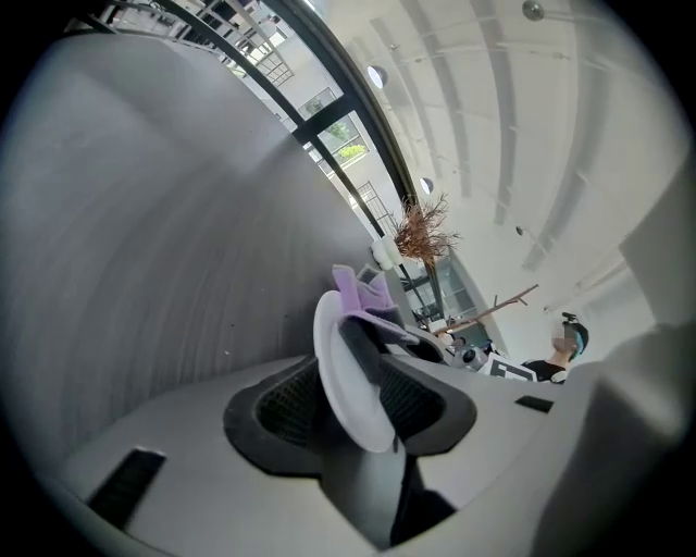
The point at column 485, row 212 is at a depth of 4.01 m.
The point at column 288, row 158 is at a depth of 0.27 m.
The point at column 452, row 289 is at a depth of 5.21 m.
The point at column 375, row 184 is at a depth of 6.97 m.
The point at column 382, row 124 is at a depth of 0.43 m.
